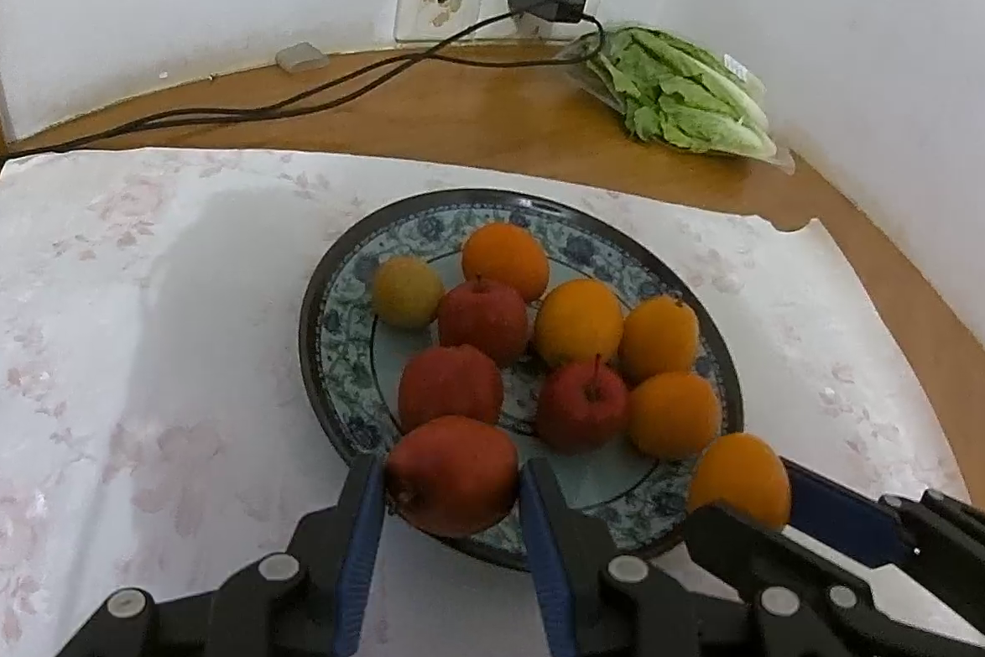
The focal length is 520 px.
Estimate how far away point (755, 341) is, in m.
0.240
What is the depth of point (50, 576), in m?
0.109
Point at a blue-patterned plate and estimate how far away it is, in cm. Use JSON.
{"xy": [353, 357], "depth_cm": 17.5}
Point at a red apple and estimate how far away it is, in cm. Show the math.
Pixel: (582, 399)
Edges: (536, 415), (628, 397)
Apparent span = sqrt((628 - 536)**2 + (415 - 397)**2) = 94 px
Physical span ~ 3.0 cm
Distance from the camera = focal length * physical span / apparent span = 520 * 3.0 / 94 = 16.6 cm
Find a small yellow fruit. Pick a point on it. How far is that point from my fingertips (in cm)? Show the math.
Where the fingertips would meet: at (445, 472), depth ~ 13.1 cm
Small yellow fruit: at (405, 289), depth ~ 17.7 cm
Ahead = object depth - fingertip depth = 17.7 - 13.1 = 4.6 cm
Right of the fingertips ~ -1.4 cm
Down from the fingertips ~ -5.1 cm
Distance = sqrt(ahead**2 + right**2 + down**2) = sqrt(4.6**2 + (-1.4)**2 + (-5.1)**2) = 7.0 cm
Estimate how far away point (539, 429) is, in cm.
16.8
